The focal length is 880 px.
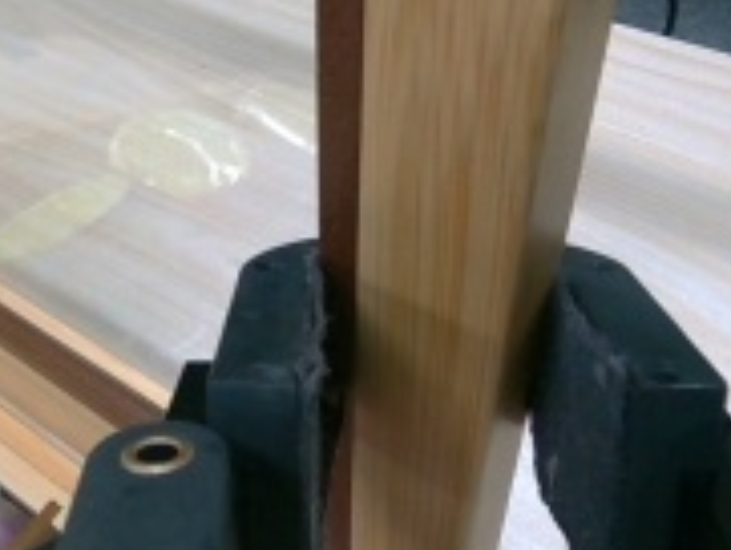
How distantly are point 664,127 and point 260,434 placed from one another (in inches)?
10.89

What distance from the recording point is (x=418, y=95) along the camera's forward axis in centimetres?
7.7

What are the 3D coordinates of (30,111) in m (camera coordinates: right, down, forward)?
(-0.140, -0.068, 0.361)

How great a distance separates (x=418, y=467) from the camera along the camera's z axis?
10.3cm

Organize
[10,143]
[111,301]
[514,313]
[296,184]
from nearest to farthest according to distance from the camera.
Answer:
[514,313] < [111,301] < [296,184] < [10,143]

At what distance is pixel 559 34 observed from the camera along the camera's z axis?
0.069m

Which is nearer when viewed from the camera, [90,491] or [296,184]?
[90,491]

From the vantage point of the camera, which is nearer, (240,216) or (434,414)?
(434,414)

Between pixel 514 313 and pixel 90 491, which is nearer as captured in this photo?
pixel 90 491

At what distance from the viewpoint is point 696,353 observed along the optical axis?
0.078m

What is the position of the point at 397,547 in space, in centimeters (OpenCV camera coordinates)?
(0.4, 3.6, 11.7)

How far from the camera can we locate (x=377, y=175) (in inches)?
3.27

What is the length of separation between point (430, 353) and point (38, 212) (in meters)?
0.269

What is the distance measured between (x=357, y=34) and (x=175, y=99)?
294mm

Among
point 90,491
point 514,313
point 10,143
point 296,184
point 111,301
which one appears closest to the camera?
point 90,491

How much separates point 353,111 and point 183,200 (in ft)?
0.814

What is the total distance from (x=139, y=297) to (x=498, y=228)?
0.232 m

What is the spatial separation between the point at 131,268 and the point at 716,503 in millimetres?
258

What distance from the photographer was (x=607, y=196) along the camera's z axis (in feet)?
0.978

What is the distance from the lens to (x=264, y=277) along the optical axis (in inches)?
3.66

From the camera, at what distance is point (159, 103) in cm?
35.5

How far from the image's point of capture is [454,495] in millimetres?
102

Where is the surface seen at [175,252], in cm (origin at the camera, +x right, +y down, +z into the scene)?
(-6.6, -0.8, 30.5)
